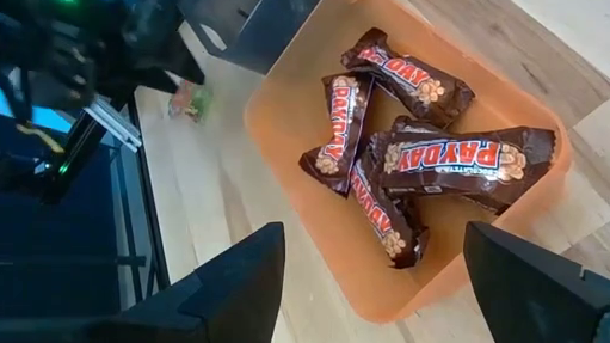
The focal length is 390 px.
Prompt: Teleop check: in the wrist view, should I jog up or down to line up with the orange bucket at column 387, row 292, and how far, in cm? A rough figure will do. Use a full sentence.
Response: Seen from the wrist camera, the orange bucket sits off the gripper axis vertically, at 8 cm down.

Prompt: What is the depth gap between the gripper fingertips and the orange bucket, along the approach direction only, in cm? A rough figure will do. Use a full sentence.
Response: The approach depth from the fingertips to the orange bucket is about 8 cm.

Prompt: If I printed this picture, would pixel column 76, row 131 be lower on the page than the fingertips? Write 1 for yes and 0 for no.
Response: 0.

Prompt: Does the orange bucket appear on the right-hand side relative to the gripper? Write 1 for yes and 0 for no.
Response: 1

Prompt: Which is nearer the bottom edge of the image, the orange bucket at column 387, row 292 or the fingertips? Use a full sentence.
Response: The orange bucket at column 387, row 292 is nearer the bottom of the image than the fingertips.

